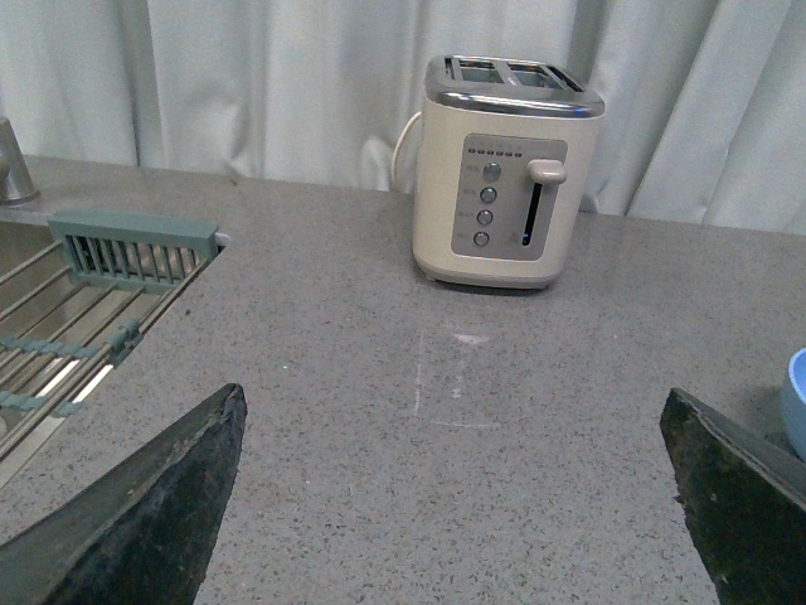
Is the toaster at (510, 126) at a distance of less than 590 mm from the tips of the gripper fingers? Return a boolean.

True

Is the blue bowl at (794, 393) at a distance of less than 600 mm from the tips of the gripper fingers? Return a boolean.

True

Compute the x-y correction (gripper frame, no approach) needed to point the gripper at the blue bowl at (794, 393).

Right 246 mm, down 143 mm

